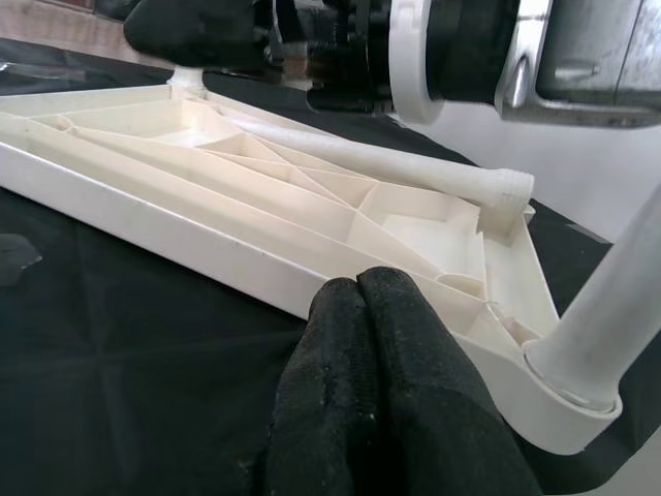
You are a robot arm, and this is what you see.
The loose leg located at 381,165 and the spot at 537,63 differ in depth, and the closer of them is the spot at 537,63.
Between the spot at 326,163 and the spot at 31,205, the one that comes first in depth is the spot at 31,205.
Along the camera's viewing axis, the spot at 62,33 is 39.3in out.
